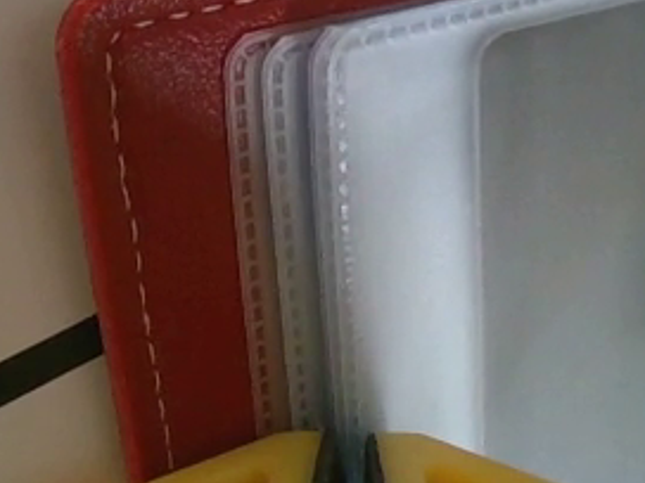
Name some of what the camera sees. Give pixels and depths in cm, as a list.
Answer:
- card holder (162, 247): 8.0 cm

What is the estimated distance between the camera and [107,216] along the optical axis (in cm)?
7.7

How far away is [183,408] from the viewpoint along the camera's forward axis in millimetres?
87

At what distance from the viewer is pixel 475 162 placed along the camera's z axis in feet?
0.30

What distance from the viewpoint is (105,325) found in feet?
0.27

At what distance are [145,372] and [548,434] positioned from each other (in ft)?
0.17

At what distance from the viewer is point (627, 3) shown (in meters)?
0.10

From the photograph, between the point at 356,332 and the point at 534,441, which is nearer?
the point at 356,332

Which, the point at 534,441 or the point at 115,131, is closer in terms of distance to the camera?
the point at 115,131

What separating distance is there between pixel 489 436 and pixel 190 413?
0.04m

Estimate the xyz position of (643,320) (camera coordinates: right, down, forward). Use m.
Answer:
(0.039, 0.009, 0.115)

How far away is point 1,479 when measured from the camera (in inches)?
3.31

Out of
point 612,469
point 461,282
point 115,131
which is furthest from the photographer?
point 612,469

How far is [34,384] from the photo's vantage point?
0.08 m

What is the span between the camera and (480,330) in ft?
0.32

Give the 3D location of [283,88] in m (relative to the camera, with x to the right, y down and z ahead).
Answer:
(-0.003, -0.013, 0.079)

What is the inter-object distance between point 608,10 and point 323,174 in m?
0.04
